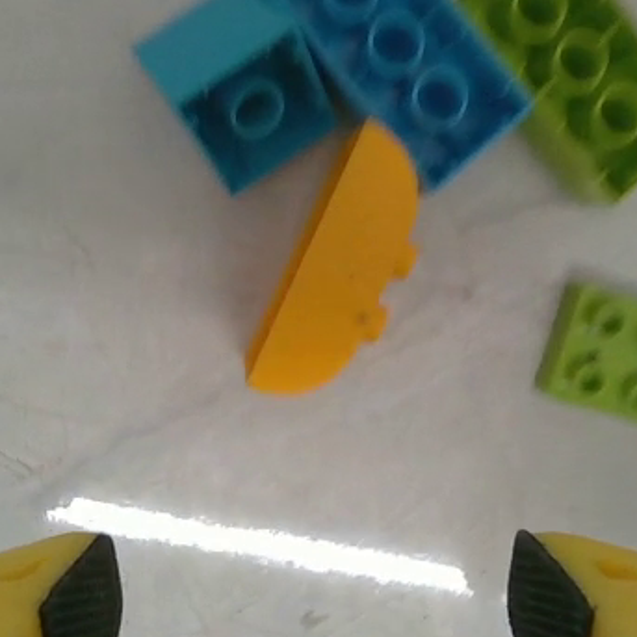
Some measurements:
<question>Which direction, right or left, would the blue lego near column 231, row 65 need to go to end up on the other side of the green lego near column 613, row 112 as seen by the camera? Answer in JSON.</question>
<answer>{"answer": "right"}</answer>
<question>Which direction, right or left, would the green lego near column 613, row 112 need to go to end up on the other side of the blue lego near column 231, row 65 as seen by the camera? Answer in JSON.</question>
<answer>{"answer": "left"}</answer>
